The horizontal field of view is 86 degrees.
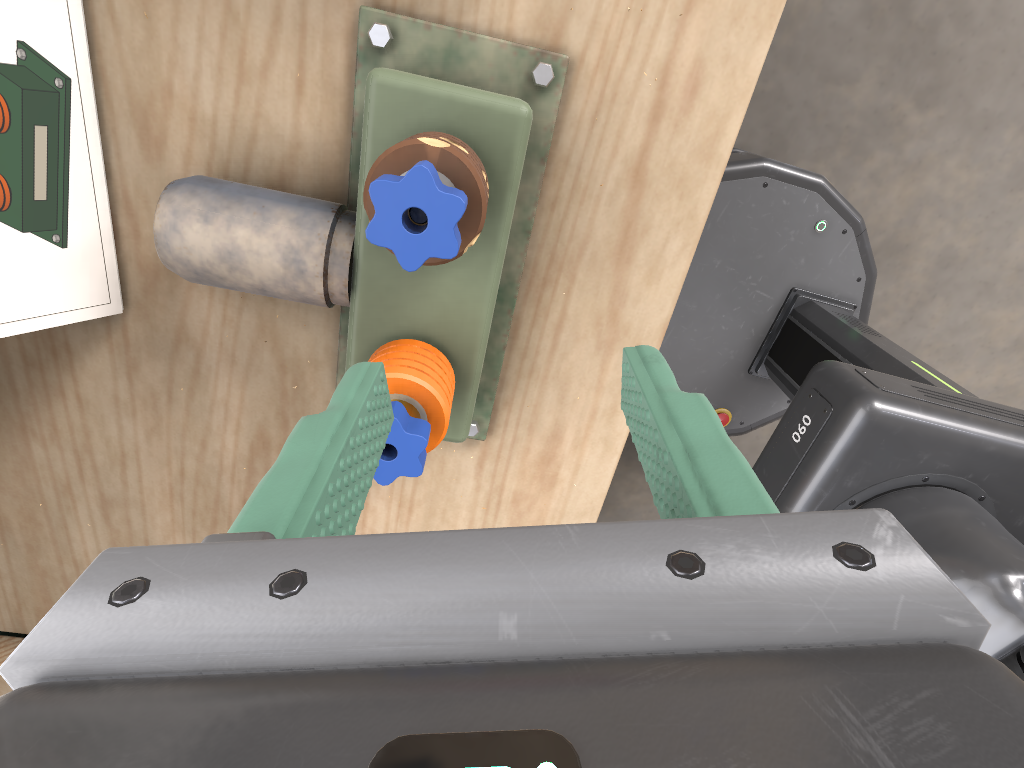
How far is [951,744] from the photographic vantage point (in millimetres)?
48

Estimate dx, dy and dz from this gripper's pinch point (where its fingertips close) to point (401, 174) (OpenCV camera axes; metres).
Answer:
(-0.048, -0.096, 0.088)

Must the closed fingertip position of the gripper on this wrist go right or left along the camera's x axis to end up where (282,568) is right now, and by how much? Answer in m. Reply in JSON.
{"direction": "left", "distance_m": 0.028}

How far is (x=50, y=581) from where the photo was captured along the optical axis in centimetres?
53.5

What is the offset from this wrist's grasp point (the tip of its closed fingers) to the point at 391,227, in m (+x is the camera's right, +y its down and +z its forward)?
(-0.048, -0.066, 0.067)

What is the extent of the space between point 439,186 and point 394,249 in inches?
1.28

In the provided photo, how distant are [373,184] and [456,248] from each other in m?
0.04

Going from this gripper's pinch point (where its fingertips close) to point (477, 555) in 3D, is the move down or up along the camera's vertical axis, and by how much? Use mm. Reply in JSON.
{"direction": "down", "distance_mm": 23}

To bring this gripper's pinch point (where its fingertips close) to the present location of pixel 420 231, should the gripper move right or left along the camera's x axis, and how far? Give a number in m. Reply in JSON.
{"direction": "left", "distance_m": 0.037}

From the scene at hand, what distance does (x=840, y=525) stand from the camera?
0.07 m

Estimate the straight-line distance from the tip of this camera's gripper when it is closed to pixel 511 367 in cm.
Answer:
26.7

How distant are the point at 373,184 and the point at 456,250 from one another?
0.04 meters

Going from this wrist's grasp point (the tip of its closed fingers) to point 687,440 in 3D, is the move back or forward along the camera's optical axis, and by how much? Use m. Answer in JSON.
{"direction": "back", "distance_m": 0.050}

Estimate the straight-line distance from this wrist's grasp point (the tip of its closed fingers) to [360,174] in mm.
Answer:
202

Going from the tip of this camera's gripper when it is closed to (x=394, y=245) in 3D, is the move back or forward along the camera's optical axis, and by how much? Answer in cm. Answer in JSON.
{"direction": "forward", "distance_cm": 7.1}

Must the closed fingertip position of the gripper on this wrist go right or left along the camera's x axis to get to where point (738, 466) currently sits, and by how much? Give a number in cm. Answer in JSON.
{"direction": "right", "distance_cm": 4.5}

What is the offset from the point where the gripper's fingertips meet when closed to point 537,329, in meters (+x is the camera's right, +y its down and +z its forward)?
(0.021, -0.041, 0.252)

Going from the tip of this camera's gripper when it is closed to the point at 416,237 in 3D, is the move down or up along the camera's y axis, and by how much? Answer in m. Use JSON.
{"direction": "up", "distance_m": 0.062}

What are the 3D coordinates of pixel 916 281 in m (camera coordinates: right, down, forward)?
(0.922, -0.234, 1.255)

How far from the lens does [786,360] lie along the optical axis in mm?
980
